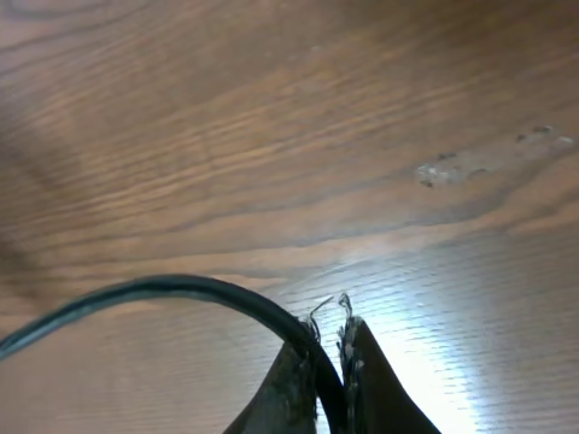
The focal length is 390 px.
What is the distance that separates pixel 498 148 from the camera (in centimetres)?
20.7

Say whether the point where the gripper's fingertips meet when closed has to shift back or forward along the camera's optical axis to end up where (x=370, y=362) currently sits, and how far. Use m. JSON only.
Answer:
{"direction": "back", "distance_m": 0.024}

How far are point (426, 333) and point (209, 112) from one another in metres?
0.198

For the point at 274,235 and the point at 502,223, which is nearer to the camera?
the point at 502,223

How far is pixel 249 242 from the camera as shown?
267mm

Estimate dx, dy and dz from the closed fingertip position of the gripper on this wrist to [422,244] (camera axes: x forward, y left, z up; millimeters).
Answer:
(134, -72, 18)

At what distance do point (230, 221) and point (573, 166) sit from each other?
207 millimetres

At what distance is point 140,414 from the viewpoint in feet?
1.068

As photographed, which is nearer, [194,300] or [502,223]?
[502,223]

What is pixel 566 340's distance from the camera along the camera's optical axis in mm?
210

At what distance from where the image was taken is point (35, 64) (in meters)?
0.303

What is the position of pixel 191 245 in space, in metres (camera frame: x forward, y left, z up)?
(0.283, 0.068, -0.020)

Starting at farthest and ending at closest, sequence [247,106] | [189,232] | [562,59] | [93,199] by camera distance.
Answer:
[93,199] > [189,232] > [247,106] > [562,59]

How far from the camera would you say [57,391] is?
0.352 metres

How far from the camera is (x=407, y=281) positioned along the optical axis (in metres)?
0.236

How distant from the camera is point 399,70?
21.8 cm

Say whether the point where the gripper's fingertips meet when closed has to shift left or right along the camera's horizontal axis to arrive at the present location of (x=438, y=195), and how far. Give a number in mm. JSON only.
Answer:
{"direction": "right", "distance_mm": 79}

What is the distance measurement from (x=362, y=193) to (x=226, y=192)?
0.302 ft

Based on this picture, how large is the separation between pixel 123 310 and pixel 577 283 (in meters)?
0.309

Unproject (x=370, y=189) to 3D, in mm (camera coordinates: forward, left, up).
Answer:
(235, -50, 16)

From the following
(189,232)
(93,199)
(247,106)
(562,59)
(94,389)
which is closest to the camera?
(562,59)

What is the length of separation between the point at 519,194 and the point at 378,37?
119 millimetres

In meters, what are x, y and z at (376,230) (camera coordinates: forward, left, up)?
(0.237, -0.054, -0.008)

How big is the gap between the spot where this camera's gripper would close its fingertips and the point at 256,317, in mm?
181

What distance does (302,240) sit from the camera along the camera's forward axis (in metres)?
0.254

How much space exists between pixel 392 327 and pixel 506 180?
0.112 meters

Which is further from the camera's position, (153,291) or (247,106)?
(153,291)
